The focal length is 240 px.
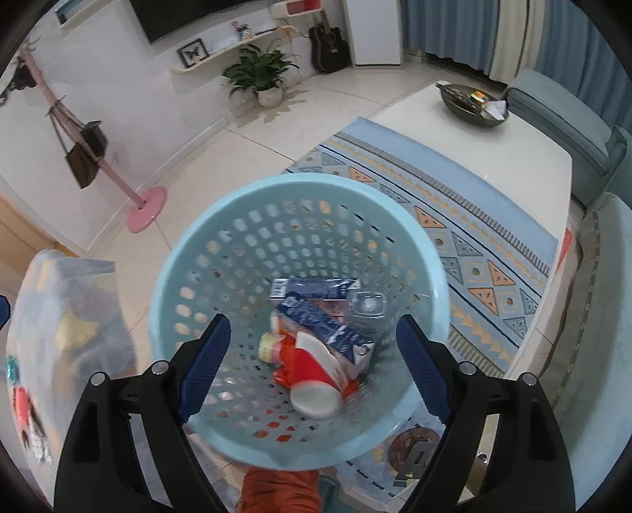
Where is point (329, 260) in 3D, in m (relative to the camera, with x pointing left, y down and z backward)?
(-0.020, 0.005, -0.344)

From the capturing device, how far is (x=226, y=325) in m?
0.10

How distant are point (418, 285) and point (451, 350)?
26.3 centimetres

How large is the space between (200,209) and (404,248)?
123.9 cm

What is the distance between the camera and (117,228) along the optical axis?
1343mm

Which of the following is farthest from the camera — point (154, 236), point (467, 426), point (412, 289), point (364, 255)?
point (154, 236)

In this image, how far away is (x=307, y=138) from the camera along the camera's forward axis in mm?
1306

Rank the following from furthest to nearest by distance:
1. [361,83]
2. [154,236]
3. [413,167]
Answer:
[361,83] → [154,236] → [413,167]

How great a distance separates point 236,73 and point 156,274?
1.38m

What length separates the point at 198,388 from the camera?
0.236 feet

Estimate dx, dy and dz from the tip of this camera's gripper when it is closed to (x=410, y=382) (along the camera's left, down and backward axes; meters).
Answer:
(-0.064, 0.050, -0.012)

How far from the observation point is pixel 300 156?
4.066ft

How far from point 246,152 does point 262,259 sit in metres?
1.25

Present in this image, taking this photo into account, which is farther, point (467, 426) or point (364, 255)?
point (364, 255)

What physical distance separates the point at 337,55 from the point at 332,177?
7.452ft

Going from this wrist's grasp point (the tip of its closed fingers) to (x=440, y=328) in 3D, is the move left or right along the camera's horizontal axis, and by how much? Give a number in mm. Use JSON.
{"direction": "right", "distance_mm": 86}

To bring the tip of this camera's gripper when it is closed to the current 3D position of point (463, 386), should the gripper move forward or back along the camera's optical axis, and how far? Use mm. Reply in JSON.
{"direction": "back", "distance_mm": 67}

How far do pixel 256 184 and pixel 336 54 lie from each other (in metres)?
2.25

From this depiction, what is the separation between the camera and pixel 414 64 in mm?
1705

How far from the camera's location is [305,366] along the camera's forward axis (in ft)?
0.79

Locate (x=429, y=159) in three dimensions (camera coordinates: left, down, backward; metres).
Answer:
(-0.297, -0.256, -0.552)

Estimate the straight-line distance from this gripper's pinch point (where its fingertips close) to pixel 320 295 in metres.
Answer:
0.21

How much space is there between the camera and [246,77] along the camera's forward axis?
1.26m

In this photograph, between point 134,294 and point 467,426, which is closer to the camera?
point 467,426

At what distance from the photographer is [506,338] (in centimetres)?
33.3

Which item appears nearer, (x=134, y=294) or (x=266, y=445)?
(x=266, y=445)

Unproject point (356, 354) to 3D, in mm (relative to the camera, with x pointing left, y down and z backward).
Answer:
(-45, 110, -255)
